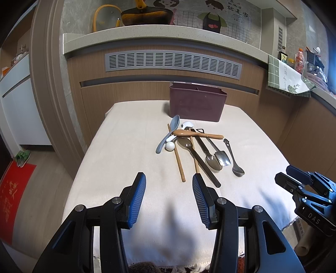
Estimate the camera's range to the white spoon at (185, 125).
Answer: About 468 mm from the camera.
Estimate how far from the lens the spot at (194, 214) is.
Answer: It's about 250 mm away.
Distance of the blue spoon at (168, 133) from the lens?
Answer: Around 427 mm.
